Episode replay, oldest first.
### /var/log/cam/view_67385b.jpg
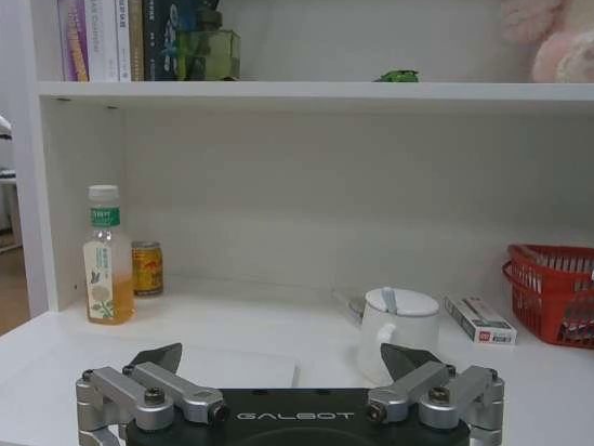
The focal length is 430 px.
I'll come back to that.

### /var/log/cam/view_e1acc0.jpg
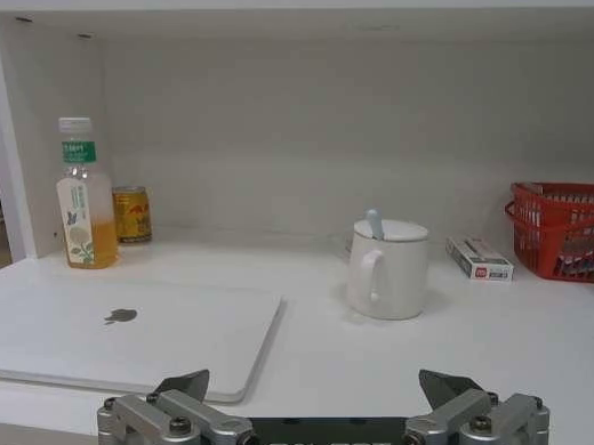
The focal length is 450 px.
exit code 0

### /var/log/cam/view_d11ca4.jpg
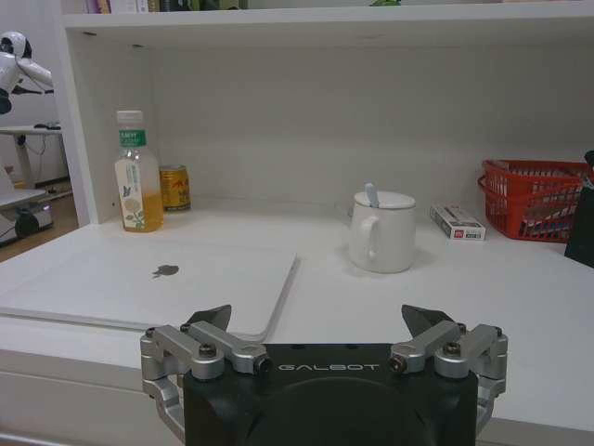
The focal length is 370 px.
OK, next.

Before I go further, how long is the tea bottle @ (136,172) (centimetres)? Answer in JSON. {"estimate_cm": 20.0}
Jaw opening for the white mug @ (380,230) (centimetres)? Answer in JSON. {"estimate_cm": 8.9}
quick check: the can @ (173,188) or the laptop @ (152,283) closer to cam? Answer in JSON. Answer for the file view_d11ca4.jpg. {"estimate": "laptop"}
